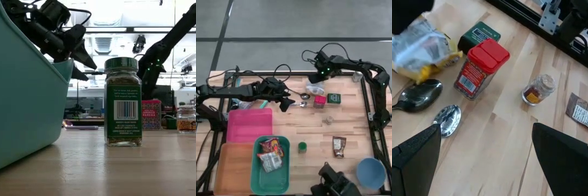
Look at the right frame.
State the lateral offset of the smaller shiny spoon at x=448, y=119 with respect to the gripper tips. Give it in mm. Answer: My estimate is 44 millimeters left.
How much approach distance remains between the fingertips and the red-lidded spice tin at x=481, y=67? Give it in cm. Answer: 15.1 centimeters or so.
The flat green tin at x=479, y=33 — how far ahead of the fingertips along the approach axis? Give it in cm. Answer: About 29.2 centimeters along the axis.
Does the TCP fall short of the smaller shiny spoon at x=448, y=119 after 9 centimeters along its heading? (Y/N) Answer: Y
